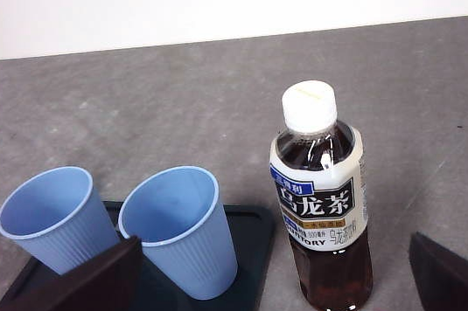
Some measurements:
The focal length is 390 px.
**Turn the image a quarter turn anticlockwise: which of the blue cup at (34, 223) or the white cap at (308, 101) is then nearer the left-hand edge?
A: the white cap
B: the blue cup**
A

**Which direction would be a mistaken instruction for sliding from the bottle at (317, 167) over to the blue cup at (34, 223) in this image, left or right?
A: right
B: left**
A

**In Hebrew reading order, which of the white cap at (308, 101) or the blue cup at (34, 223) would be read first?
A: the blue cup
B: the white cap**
B

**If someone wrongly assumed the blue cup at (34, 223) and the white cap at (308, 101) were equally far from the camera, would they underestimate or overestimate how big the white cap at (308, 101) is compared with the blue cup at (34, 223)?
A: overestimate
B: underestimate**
A

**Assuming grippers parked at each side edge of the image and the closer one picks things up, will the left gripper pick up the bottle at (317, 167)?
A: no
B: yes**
A

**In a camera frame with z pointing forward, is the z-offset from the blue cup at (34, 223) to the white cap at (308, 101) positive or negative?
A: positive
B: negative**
B

